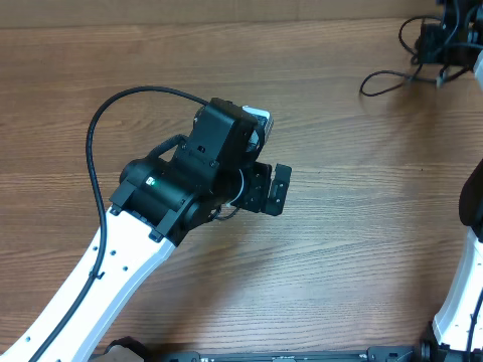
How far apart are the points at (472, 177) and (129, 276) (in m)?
0.440
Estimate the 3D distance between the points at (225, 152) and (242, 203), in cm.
12.4
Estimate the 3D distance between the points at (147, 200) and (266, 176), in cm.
19.3
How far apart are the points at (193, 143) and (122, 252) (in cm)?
13.3
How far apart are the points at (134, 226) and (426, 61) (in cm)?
63.5
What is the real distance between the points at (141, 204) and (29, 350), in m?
0.152
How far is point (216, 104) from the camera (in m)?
0.465
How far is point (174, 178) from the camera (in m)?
0.433
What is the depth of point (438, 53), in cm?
81.5
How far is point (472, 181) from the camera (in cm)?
58.9
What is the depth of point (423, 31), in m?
0.814
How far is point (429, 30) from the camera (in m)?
0.811
